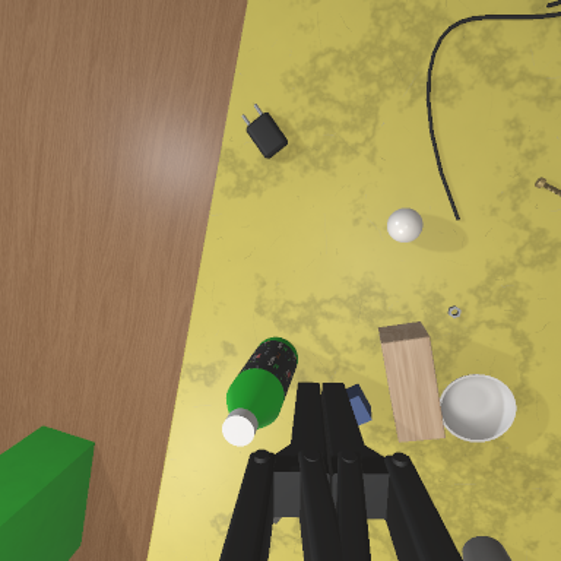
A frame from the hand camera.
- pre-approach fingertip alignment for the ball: right 10.7 cm and up 5.9 cm
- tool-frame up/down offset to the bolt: up 9.8 cm
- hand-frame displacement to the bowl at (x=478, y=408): right 21.6 cm, down 17.0 cm and forward 29.3 cm
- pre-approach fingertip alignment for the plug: left 4.9 cm and up 16.3 cm
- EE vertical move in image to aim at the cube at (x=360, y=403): down
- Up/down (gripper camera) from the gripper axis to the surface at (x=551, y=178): up
